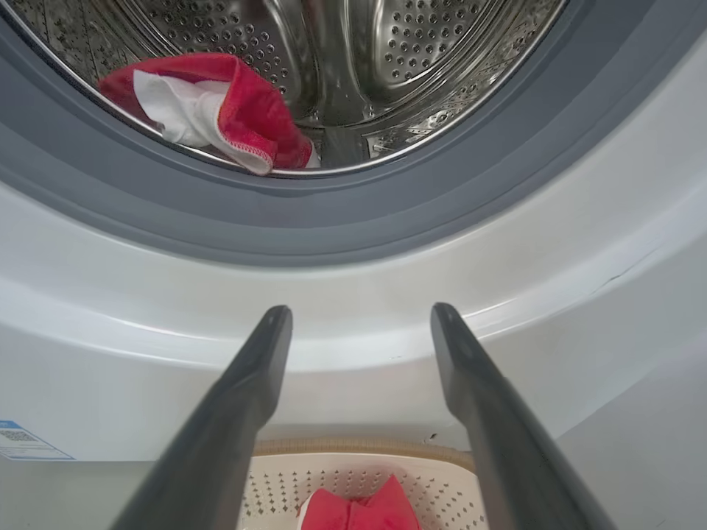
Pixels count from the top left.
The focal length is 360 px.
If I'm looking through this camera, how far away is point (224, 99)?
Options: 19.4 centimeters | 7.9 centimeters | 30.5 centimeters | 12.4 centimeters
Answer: 19.4 centimeters
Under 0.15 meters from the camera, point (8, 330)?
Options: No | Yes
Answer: No
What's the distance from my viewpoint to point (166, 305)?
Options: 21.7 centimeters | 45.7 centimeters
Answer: 21.7 centimeters
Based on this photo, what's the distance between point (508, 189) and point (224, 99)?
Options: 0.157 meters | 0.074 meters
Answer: 0.157 meters
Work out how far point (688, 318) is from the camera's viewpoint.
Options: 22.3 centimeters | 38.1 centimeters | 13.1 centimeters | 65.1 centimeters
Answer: 22.3 centimeters
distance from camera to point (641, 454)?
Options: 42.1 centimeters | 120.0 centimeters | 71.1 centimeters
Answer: 42.1 centimeters
